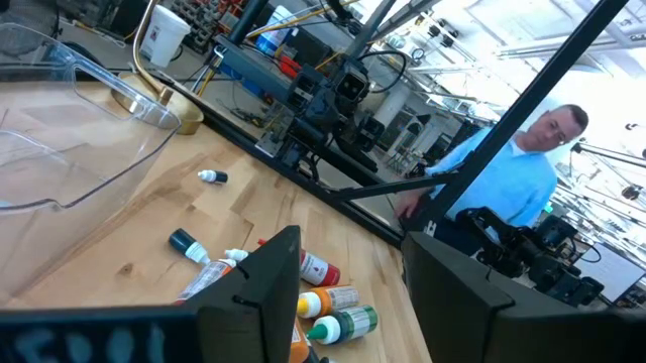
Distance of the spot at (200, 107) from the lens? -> about 73.4 centimeters
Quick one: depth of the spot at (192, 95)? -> about 74.8 centimeters
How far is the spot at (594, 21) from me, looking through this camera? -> about 65.1 centimeters
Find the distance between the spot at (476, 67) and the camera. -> about 439.2 centimeters
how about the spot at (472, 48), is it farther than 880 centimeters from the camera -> no
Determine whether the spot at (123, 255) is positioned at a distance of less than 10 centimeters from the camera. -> no
